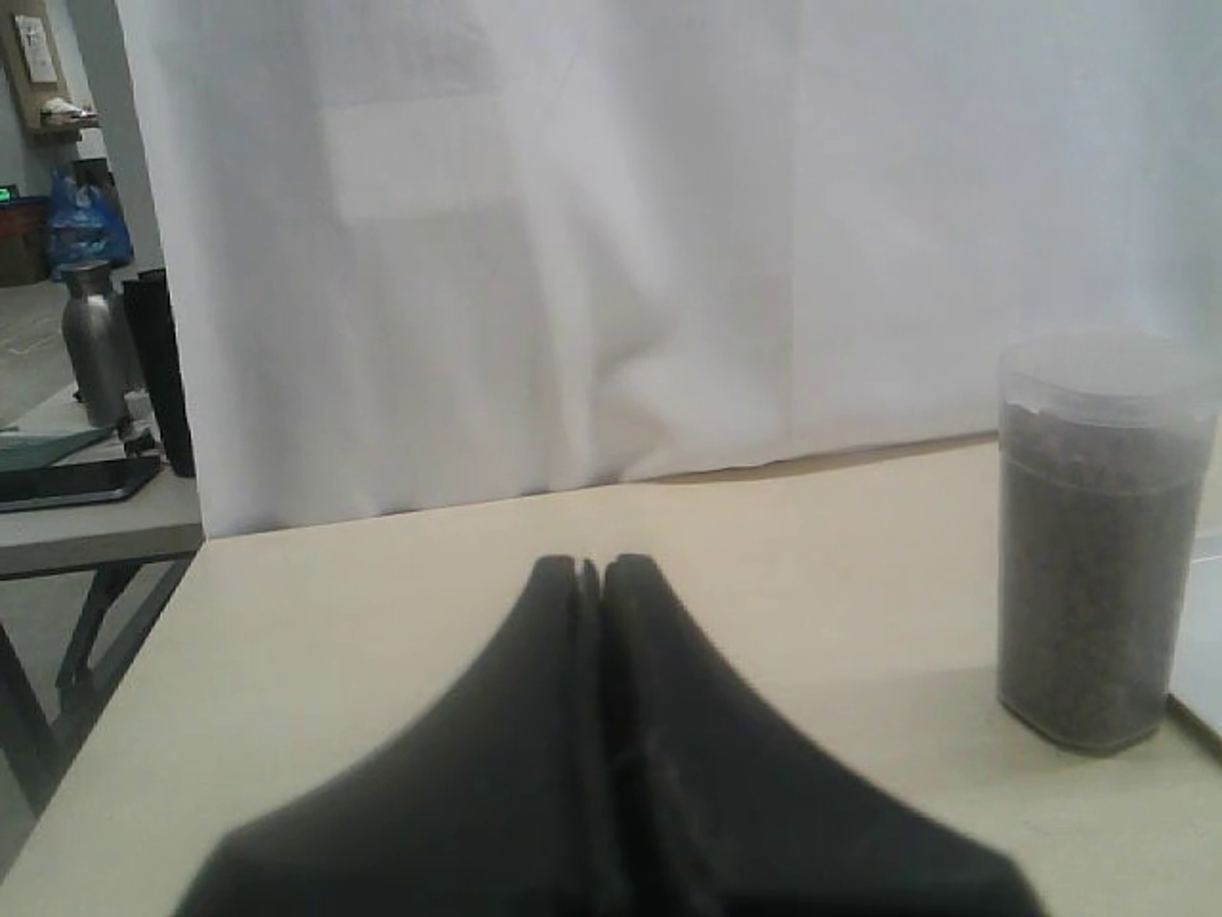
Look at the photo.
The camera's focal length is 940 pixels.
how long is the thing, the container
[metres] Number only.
0.191
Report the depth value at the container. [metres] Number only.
0.396
